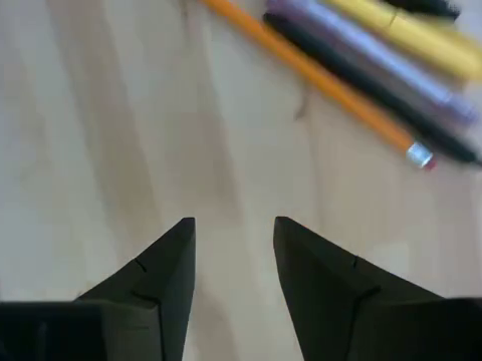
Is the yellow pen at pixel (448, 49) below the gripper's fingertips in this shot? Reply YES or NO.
NO.
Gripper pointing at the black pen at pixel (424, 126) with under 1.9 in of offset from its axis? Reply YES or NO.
NO.
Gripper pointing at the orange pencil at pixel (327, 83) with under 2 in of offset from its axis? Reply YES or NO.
NO.
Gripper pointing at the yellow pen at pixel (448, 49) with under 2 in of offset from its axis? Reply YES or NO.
NO.
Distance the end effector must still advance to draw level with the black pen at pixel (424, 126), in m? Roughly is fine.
Roughly 0.08 m ahead of the tips.
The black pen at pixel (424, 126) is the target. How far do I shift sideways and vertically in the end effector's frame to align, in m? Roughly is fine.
Shift 0.10 m right and 0.02 m up.
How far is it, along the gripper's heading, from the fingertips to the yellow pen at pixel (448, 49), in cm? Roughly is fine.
I'd say 8 cm.
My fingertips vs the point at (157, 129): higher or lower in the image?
In the image, the fingertips appear lower than the point at (157, 129).
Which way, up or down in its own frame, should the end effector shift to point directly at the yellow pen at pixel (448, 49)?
Go up.
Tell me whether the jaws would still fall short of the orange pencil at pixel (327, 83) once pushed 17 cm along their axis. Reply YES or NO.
NO.
